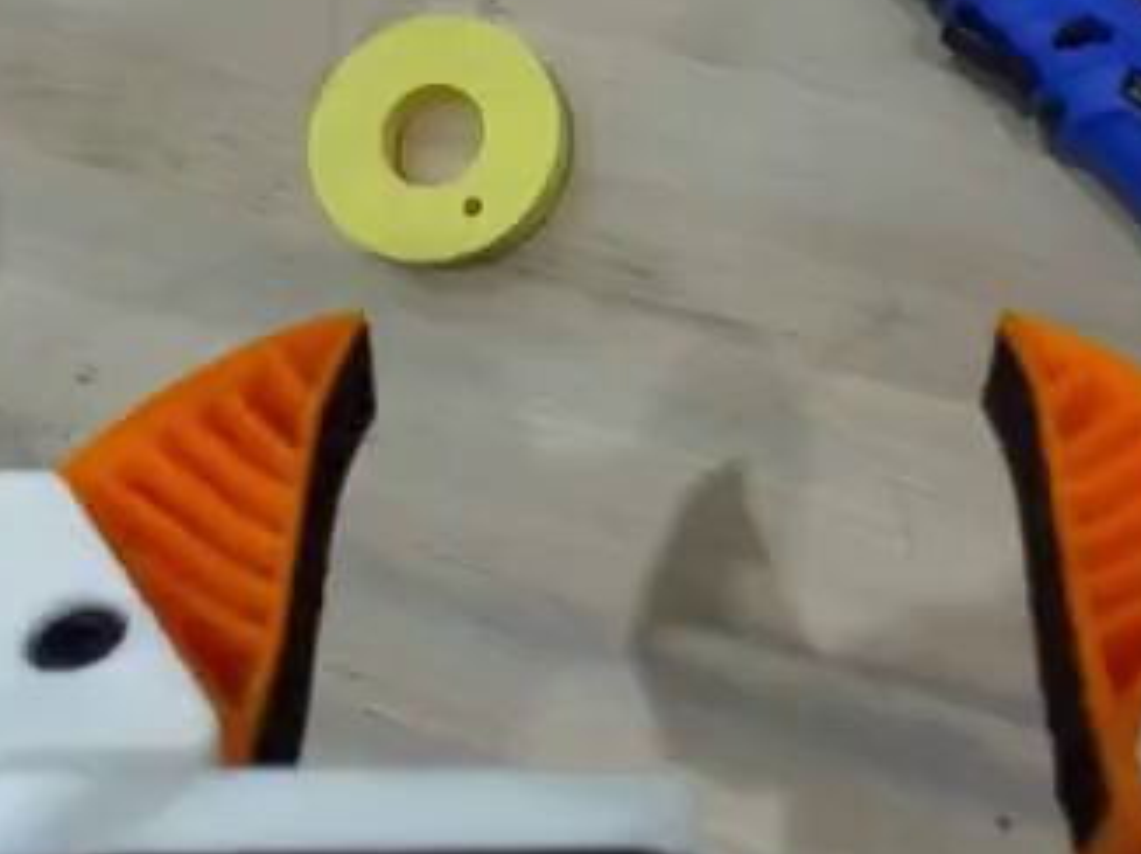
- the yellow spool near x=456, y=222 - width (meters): 0.092
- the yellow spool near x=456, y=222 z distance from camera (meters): 0.429
